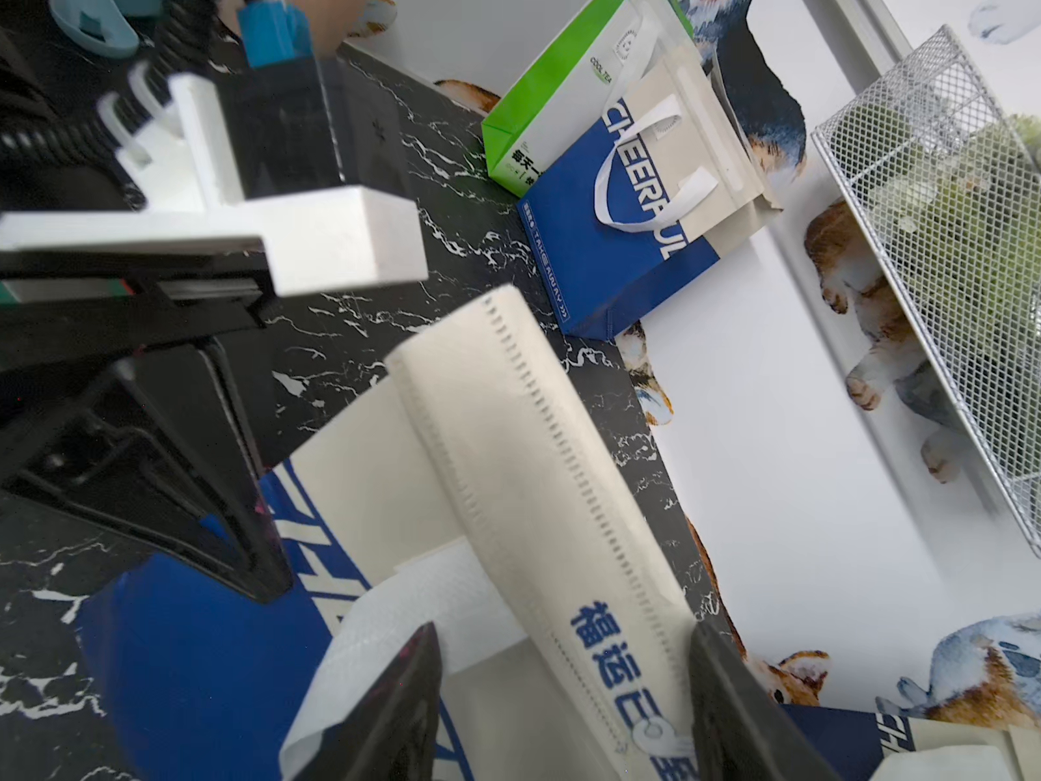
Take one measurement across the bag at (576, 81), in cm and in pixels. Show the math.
Physical size ≈ 9.7 cm
Edges: (546, 49), (602, 109)
Apparent size = √((602 - 546)² + (109 - 49)²) = 82 px
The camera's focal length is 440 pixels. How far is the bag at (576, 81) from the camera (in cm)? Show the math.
Depth = focal length · physical size / apparent size = 440 · 9.7 / 82 = 52.0 cm
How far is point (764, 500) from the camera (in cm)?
58.3
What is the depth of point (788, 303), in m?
0.551
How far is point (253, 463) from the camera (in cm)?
13.8
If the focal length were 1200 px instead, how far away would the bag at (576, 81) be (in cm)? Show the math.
Depth = focal length · physical size / apparent size = 1200 · 9.7 / 82 = 142.0 cm
